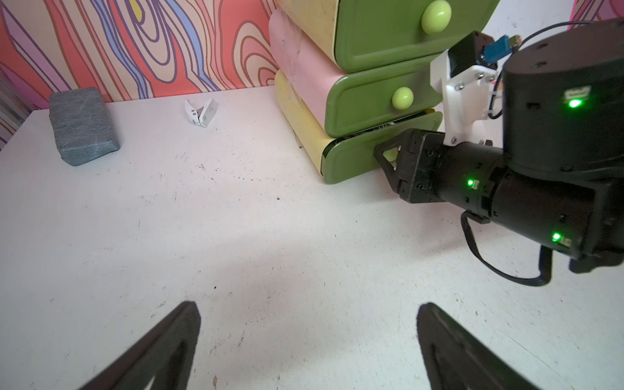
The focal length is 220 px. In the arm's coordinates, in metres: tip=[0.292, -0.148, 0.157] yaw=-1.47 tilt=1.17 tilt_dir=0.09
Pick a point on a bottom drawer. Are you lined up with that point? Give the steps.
Bottom drawer: pixel (343, 159)
Where the gripper would land, going straight down: (307, 353)
Offset right in the image ≈ 0.045 m
Offset up in the image ≈ 0.200 m
Image right, in the arm's axes = (cos(yaw), sin(yaw)) = (cos(-1.47), sin(-1.47)) = (0.101, -0.995)
Image up, in the arm's axes = (-sin(yaw), cos(yaw)) = (0.995, 0.101)
Move = offset right × image right + offset up × image up = 0.045 × (0.101, -0.995) + 0.200 × (0.995, 0.101) = (0.204, -0.025) m
Target = tip + move = (0.292, -0.148) + (0.204, -0.025) = (0.496, -0.173) m
Distance to move = √(0.204² + (-0.025)²) = 0.206 m
Lined up (within 0.02 m)? 0.206 ≥ 0.02, so no
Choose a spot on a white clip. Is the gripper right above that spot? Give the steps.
White clip: pixel (200, 119)
Where the gripper would land, going straight down: (307, 353)
Offset right in the image ≈ -0.192 m
Offset up in the image ≈ 0.311 m
Image right, in the arm's axes = (cos(yaw), sin(yaw)) = (cos(-1.47), sin(-1.47)) = (0.101, -0.995)
Image up, in the arm's axes = (-sin(yaw), cos(yaw)) = (0.995, 0.101)
Move = offset right × image right + offset up × image up = -0.192 × (0.101, -0.995) + 0.311 × (0.995, 0.101) = (0.290, 0.222) m
Target = tip + move = (0.292, -0.148) + (0.290, 0.222) = (0.582, 0.074) m
Distance to move = √(0.290² + 0.222²) = 0.365 m
Lined up (within 0.02 m)? 0.365 ≥ 0.02, so no
